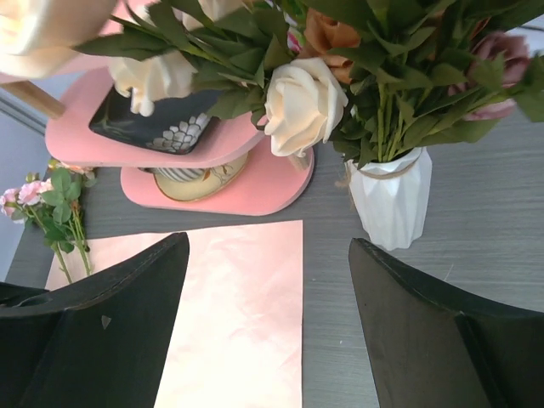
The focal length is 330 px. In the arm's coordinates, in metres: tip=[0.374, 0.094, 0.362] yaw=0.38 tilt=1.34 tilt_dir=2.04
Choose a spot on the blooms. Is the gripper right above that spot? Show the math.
Blooms: pixel (306, 102)
Where the gripper would land: (362, 322)
Error right in the image ≈ 0.024 m (measured in the arm's xy plane; from this camera angle, the point appears left of the landing spot)
Error up in the image ≈ 0.063 m
Image right, in the arm's axes = (cos(yaw), sin(yaw)) = (cos(0.38), sin(0.38)) = (0.929, 0.371)
Image up, in the arm's axes = (-sin(yaw), cos(yaw)) = (-0.371, 0.929)
Move = error right × image right + error up × image up = 0.024 × (0.929, 0.371) + 0.063 × (-0.371, 0.929) = (-0.001, 0.067) m
Goal = tip + move = (0.374, 0.094) + (-0.001, 0.067) = (0.373, 0.161) m
Distance to move = √((-0.001)² + 0.067²) = 0.067 m
Lined up (within 0.02 m)? 0.067 ≥ 0.02, so no
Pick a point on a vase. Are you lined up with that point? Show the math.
Vase: pixel (392, 197)
Where the gripper would land: (362, 322)
Error right in the image ≈ 0.058 m
Error up in the image ≈ 0.086 m
Image right, in the arm's axes = (cos(yaw), sin(yaw)) = (cos(0.38), sin(0.38)) = (0.929, 0.371)
Image up, in the arm's axes = (-sin(yaw), cos(yaw)) = (-0.371, 0.929)
Move = error right × image right + error up × image up = 0.058 × (0.929, 0.371) + 0.086 × (-0.371, 0.929) = (0.022, 0.101) m
Goal = tip + move = (0.374, 0.094) + (0.022, 0.101) = (0.396, 0.195) m
Distance to move = √(0.022² + 0.101²) = 0.103 m
Lined up (within 0.02 m)? 0.103 ≥ 0.02, so no
